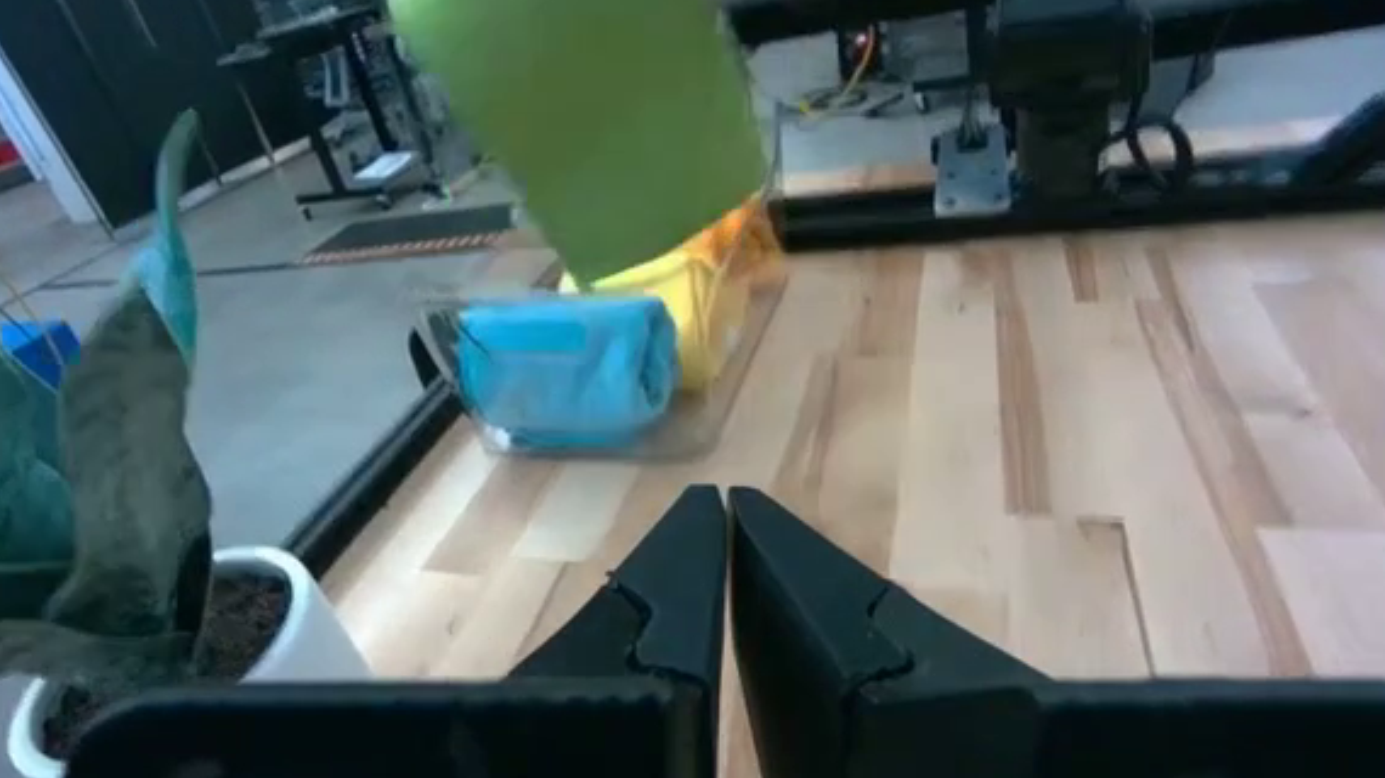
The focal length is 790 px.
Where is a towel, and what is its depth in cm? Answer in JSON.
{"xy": [564, 363], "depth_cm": 40.4}
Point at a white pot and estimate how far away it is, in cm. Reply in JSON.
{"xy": [312, 655], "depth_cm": 26.7}
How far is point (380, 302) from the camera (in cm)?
302.1
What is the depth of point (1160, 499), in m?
0.32
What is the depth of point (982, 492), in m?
0.34
